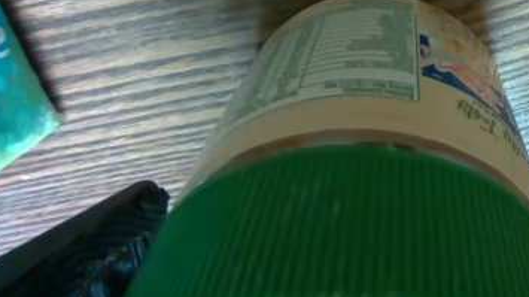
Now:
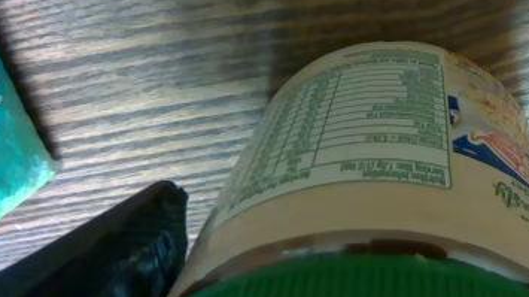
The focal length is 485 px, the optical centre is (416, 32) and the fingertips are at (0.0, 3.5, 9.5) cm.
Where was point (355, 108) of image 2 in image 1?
[336, 43]
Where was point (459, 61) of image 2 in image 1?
[431, 9]
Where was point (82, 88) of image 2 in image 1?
[83, 43]
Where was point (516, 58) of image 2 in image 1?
[485, 9]
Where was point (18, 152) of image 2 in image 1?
[26, 102]
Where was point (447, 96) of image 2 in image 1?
[419, 34]
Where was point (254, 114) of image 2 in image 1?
[244, 65]
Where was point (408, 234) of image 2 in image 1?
[379, 134]
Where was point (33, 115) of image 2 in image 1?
[37, 69]
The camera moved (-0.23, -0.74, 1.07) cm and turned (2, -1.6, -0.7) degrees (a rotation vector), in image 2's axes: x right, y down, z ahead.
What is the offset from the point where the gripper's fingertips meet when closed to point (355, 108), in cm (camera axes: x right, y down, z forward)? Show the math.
Same point in image 1: (336, 43)
Lens distortion: small
Without the rotation = (336, 43) rotated by (-2, 1.6, 0.7) degrees = (350, 59)
Disparity in y = 59 − 108 = -49 px
Pixels from centre = 59 − 32 = 27 px
Depth = (focal length × move down − pixels from centre × move ahead) ÷ disparity = (485 × (-0.74) − 27 × 1.07) ÷ (-49) = (-358.9 − 28.89) ÷ (-49) = -387.79 ÷ (-49) = 7.9 cm
Right of the camera = (x − centre x) × depth ÷ focal length = (355 − 416) × 7.9 ÷ 485 = -1.0 cm
Down from the camera = (y − centre y) × depth ÷ focal length = (108 − 32) × 7.9 ÷ 485 = 1.2 cm
From the fingertips = (right, down, depth) − fingertips = (-1.0, 1.2, 7.9) − (0.0, 3.5, 9.5) = (-1.0, -2.3, -1.6) cm
Between the fingers? no
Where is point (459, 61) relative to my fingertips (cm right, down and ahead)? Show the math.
Same point in image 1: (431, 9)
Lens distortion: small
Without the rotation = (431, 9) rotated by (-2, 1.6, 0.7) degrees = (445, 26)
Disparity in y = 26 − 61 = -35 px
Pixels from centre = 26 − 32 = -6 px
Depth = (focal length × move down − pixels from centre × move ahead) ÷ disparity = (485 × (-0.74) − (-6) × 1.07) ÷ (-35) = (-358.9 − (-6.42)) ÷ (-35) = -352.48 ÷ (-35) = 10.1 cm
Right of the camera = (x − centre x) × depth ÷ focal length = (459 − 416) × 10.1 ÷ 485 = 0.9 cm
Down from the camera = (y − centre y) × depth ÷ focal length = (61 − 32) × 10.1 ÷ 485 = 0.6 cm
From the fingertips = (right, down, depth) − fingertips = (0.9, 0.6, 10.1) − (0.0, 3.5, 9.5) = (0.9, -2.9, 0.6) cm
Between the fingers? no
